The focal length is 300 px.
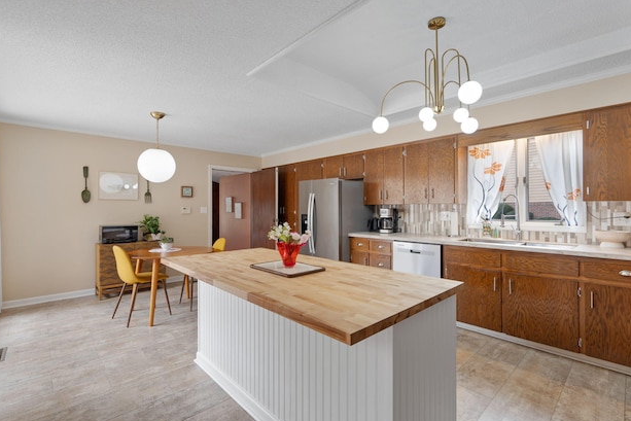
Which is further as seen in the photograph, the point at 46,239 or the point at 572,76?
the point at 46,239

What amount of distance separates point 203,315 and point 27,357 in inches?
61.2

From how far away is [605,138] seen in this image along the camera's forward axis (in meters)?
2.45

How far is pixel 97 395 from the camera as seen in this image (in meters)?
2.04

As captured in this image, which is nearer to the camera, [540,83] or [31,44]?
[31,44]

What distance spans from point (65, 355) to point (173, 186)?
9.86 ft

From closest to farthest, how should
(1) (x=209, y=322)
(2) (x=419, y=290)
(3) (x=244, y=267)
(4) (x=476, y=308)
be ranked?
(2) (x=419, y=290) → (3) (x=244, y=267) → (1) (x=209, y=322) → (4) (x=476, y=308)

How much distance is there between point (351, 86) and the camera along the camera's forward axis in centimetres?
331

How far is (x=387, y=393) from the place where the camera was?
47.2 inches

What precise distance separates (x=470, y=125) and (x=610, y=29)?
135cm

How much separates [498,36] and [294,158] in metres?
3.73

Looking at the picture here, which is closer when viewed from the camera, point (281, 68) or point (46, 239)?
point (281, 68)

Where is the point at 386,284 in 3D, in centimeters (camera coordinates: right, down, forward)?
(36, 37, 152)

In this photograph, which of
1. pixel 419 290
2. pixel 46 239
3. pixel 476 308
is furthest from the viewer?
pixel 46 239

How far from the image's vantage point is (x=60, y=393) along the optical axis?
6.75 ft

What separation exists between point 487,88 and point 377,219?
7.15ft

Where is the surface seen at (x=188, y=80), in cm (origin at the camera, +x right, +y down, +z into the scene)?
(-111, -114, 267)

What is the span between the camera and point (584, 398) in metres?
1.92

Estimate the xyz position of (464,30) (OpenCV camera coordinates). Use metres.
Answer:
(1.07, -1.29, 2.15)

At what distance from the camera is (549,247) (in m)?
2.60

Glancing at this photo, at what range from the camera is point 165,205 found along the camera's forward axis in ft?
16.5

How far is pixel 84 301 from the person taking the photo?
4.09 metres

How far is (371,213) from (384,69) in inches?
85.5
